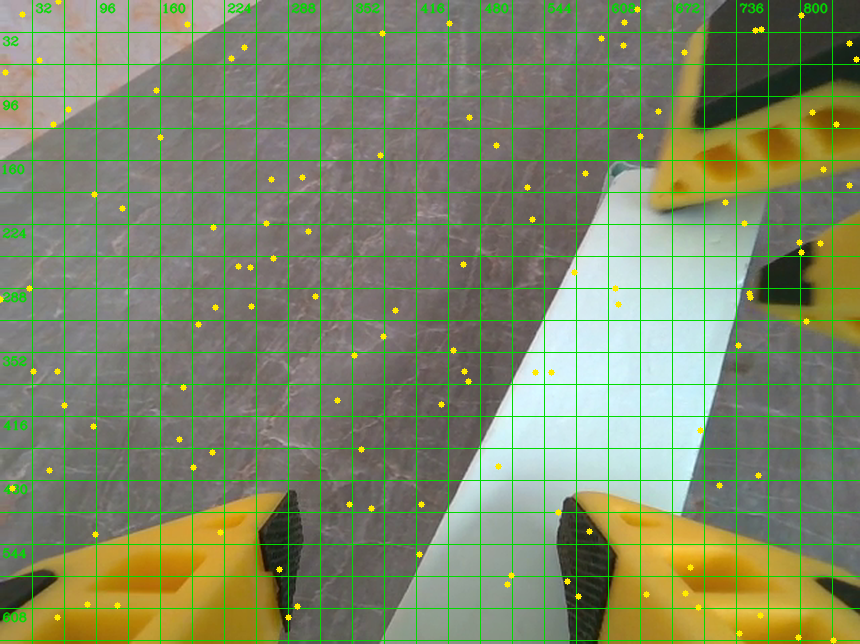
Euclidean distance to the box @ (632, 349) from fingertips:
2.4 inches
